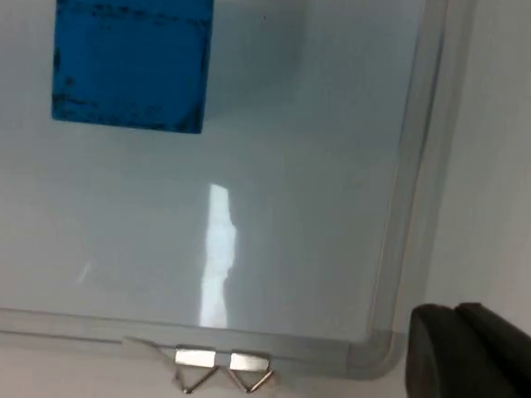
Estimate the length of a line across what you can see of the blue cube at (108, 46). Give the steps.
Actual span ≈ 5.0 cm
Opposite edges: (54, 42), (209, 56)
Span in pixels = √((209 − 54)² + (56 − 42)²) = 156 px
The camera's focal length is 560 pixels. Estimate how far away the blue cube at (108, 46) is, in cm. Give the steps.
Depth = focal length × actual span / span in pixels = 560 × 5.0 / 156 = 17.9 cm
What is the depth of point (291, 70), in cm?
23.5
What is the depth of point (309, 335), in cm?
25.5
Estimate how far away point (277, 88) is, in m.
0.237
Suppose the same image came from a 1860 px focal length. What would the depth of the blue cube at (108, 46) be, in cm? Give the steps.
Depth = focal length × actual span / span in pixels = 1860 × 5.0 / 156 = 59.6 cm
